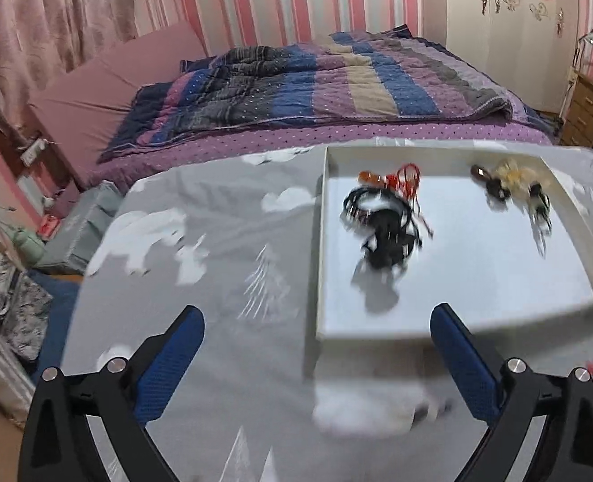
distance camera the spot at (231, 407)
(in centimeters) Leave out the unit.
19
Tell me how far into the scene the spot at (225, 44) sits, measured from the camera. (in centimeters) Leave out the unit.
219
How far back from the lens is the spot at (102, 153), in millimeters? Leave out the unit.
1110
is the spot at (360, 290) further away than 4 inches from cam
Yes.
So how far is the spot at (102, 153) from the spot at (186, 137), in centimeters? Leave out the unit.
53
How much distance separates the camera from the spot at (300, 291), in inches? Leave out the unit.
10
